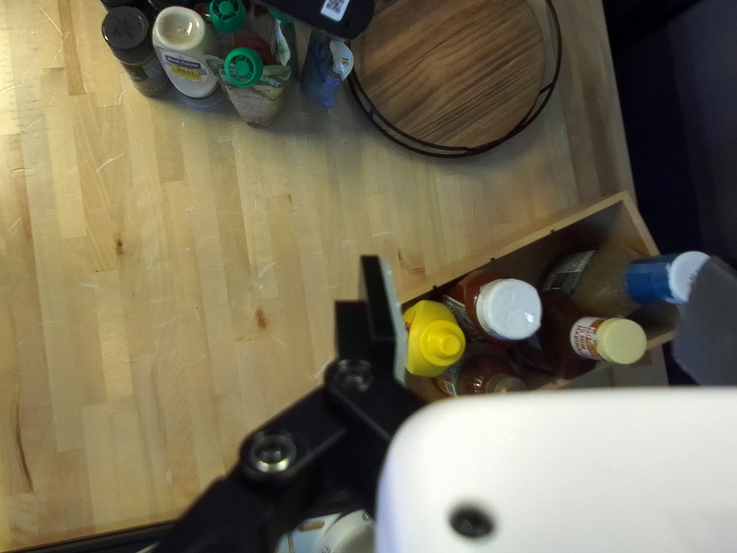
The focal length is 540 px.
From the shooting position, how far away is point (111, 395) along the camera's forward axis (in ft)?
1.824

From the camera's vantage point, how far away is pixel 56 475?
21.36 inches

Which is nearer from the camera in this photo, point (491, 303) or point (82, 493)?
point (491, 303)

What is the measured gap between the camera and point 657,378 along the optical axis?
2.172 ft

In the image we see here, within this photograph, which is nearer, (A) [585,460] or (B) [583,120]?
(A) [585,460]

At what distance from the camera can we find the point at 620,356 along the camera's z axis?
44.4 cm

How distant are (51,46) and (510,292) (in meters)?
0.548

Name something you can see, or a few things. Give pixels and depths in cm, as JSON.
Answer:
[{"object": "condiment box", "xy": [546, 231], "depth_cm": 52.9}, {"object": "yellow bottle", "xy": [434, 338], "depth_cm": 45.5}, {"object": "white-capped bottle", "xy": [508, 310], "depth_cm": 47.0}]

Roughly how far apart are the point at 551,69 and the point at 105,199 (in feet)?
1.719

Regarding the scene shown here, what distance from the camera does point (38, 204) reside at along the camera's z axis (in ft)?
1.807

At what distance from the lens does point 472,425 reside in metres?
0.090

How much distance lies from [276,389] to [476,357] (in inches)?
8.59

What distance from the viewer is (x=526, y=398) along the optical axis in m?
0.097

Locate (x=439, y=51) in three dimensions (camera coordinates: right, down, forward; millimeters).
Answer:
(79, -253, 610)

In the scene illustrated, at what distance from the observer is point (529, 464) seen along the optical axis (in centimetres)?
8.1

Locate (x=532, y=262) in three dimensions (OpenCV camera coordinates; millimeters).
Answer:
(183, -16, 622)

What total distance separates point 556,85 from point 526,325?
34.3cm

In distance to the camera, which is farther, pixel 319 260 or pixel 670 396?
pixel 319 260
